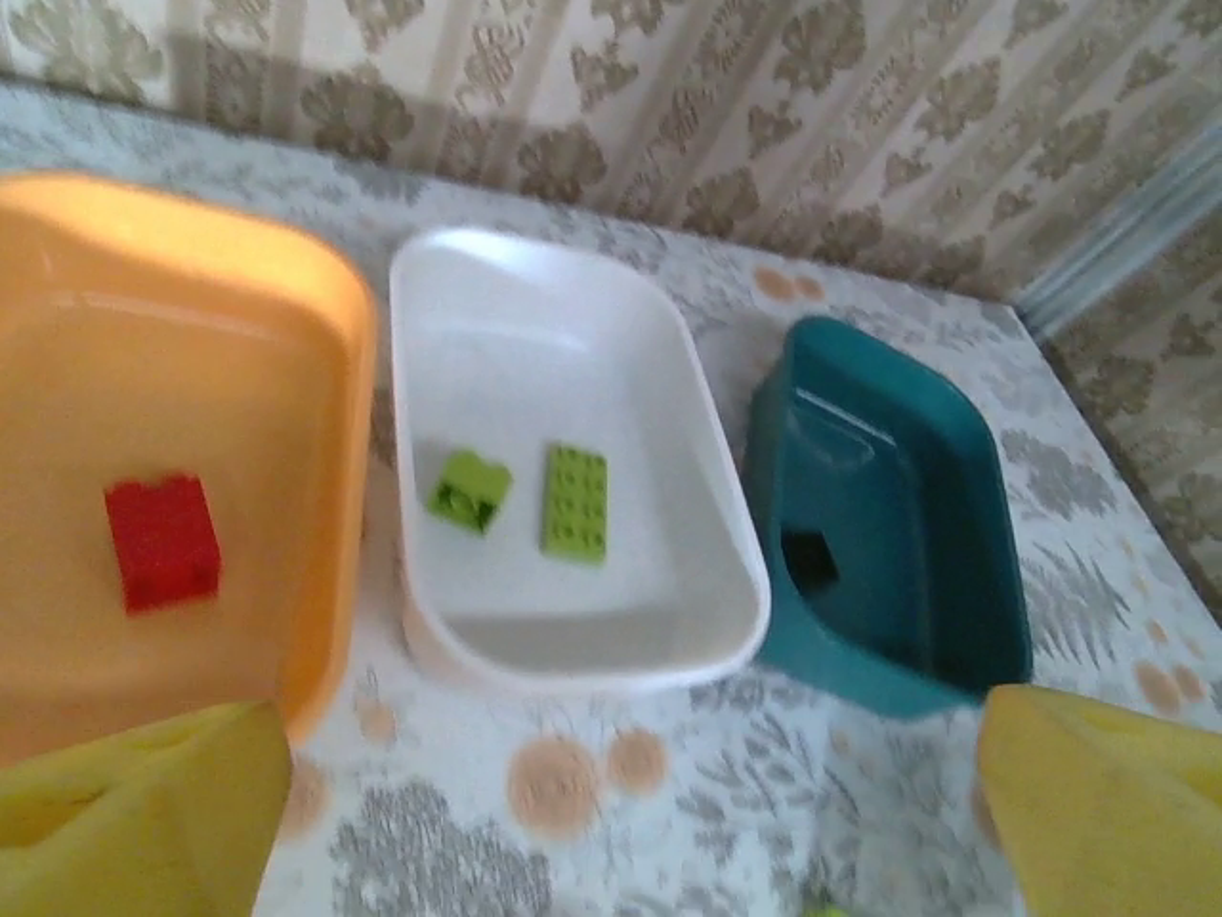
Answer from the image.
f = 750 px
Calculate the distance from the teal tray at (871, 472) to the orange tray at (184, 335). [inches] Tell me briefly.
Around 16.8 in, point to point.
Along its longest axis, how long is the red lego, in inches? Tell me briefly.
It comes to about 1.8 in.
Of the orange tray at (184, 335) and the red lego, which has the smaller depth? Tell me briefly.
the red lego
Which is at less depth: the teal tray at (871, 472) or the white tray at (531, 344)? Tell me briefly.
The white tray is closest.
